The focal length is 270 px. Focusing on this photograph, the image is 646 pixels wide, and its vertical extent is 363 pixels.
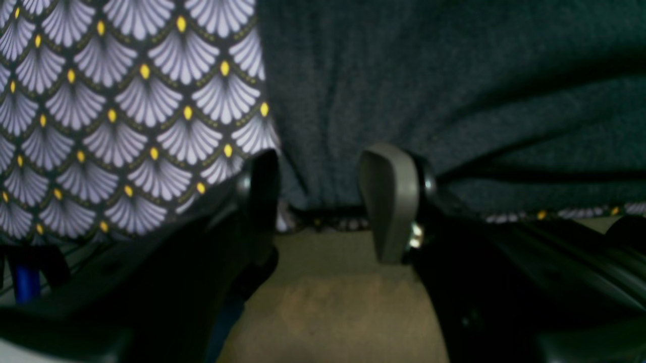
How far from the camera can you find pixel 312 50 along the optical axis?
0.13m

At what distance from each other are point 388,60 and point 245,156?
0.279 ft

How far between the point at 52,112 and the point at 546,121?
0.24m

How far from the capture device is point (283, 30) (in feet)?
0.42

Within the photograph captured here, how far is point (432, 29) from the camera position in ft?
0.41

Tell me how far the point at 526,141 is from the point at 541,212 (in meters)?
0.04

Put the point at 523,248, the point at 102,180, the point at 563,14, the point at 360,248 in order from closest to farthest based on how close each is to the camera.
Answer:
1. the point at 523,248
2. the point at 563,14
3. the point at 102,180
4. the point at 360,248

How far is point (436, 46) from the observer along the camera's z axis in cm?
12.7

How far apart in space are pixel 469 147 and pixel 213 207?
11.1 cm

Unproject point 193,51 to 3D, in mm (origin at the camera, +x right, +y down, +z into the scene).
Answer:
(-66, -65, 133)

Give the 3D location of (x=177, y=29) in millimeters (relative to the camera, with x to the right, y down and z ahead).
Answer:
(-72, -74, 130)

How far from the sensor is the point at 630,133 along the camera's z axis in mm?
123

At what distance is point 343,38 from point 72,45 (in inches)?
5.23

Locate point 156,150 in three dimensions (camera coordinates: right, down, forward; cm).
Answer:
(-9.1, -1.8, 14.4)

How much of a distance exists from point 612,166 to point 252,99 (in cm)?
17.5

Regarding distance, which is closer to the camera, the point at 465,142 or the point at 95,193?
the point at 465,142

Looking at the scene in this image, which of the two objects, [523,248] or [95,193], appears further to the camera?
[95,193]

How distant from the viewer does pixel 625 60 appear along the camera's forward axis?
0.383 feet

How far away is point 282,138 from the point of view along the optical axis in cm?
13.8

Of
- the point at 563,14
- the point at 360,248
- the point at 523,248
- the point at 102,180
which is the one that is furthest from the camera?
the point at 360,248

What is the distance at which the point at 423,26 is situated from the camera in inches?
4.96

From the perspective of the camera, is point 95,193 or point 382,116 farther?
point 95,193

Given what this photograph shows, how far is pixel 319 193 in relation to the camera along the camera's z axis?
13.8 cm
